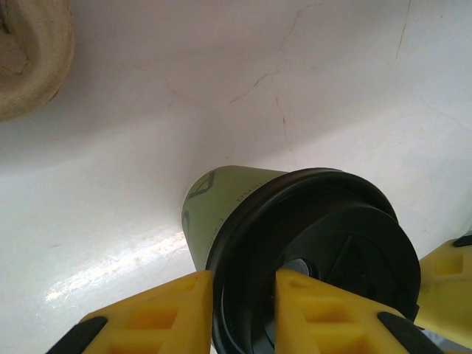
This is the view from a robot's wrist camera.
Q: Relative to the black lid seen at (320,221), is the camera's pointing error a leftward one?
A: yes
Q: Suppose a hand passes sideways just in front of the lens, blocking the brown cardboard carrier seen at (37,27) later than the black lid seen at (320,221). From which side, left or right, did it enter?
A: right
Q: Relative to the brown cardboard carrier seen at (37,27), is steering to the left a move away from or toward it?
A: toward
